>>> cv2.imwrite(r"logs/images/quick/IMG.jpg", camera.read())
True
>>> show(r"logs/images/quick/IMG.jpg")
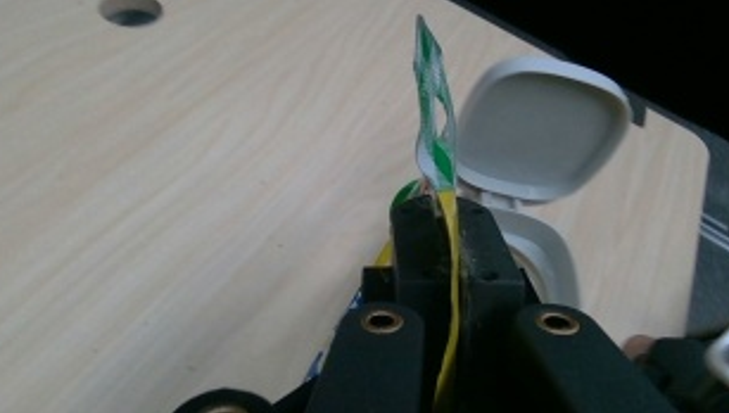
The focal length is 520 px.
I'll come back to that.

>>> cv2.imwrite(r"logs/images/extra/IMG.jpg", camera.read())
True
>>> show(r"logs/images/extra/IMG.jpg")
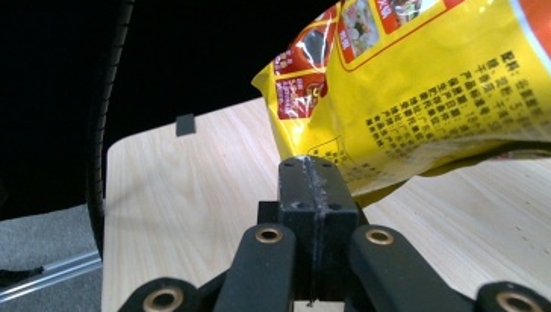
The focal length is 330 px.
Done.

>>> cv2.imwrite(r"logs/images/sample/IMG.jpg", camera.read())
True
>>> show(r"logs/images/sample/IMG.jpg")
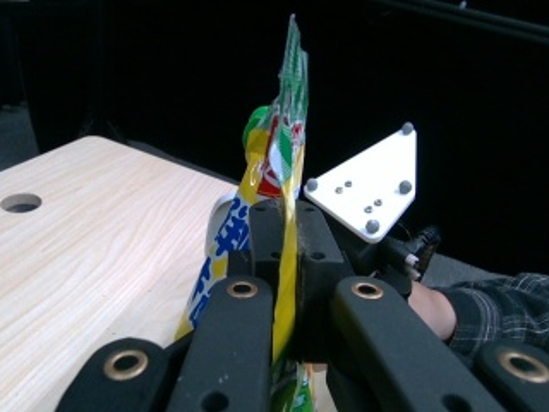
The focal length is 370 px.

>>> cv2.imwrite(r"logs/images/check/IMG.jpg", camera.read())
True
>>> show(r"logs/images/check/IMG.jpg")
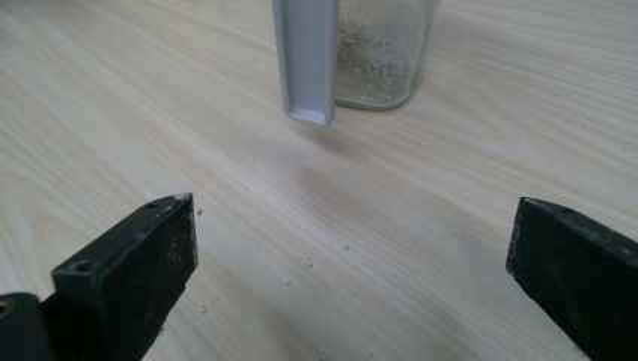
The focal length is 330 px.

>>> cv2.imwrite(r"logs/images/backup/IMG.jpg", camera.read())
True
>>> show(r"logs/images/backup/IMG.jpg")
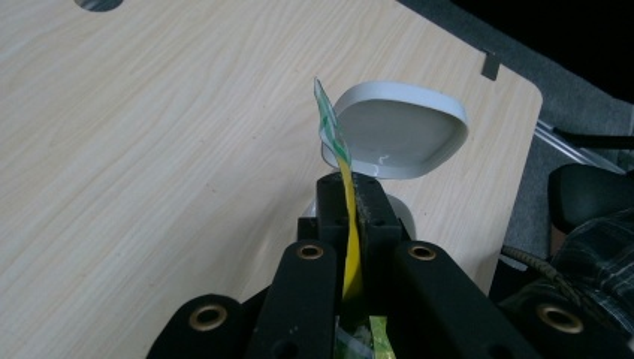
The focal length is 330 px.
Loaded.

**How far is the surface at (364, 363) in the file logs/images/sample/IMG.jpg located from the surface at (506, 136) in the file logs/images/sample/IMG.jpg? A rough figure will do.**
130 cm.

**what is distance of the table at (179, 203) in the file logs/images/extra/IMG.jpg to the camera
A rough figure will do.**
27 cm.

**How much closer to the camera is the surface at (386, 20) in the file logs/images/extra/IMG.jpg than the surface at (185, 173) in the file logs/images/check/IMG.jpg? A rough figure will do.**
5 cm.

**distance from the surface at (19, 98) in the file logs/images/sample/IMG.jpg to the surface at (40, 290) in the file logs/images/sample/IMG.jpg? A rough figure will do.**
238 cm.

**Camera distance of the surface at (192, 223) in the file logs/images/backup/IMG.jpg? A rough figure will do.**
28 cm.

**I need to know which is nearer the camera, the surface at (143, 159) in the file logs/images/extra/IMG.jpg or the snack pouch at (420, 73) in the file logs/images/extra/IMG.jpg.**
The snack pouch at (420, 73) in the file logs/images/extra/IMG.jpg.

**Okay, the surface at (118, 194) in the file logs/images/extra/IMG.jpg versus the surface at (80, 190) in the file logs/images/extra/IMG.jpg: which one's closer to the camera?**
The surface at (118, 194) in the file logs/images/extra/IMG.jpg.

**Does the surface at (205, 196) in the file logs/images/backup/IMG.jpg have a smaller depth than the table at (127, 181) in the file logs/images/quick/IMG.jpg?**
Yes.

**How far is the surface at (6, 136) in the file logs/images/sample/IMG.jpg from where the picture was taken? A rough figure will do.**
189 cm.

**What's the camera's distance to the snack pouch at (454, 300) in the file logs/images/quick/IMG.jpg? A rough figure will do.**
8 cm.

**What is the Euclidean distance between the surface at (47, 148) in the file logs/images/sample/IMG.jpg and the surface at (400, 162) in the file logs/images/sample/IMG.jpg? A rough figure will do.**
169 cm.

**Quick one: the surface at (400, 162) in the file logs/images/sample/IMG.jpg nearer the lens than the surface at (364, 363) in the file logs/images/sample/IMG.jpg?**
No.

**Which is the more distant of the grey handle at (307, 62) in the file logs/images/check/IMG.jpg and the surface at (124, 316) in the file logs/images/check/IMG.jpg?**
The grey handle at (307, 62) in the file logs/images/check/IMG.jpg.

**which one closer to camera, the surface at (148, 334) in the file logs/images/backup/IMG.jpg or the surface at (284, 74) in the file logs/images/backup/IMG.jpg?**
The surface at (148, 334) in the file logs/images/backup/IMG.jpg.

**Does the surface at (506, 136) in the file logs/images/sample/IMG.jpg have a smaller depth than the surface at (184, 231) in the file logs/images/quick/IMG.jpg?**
No.

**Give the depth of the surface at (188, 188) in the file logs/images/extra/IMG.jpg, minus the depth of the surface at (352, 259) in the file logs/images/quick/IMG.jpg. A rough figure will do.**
-7 cm.

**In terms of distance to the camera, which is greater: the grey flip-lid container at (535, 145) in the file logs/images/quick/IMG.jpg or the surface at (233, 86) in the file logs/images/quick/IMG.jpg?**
The surface at (233, 86) in the file logs/images/quick/IMG.jpg.

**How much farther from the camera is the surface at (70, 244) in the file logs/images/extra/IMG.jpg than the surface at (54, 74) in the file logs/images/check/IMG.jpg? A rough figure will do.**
94 cm.

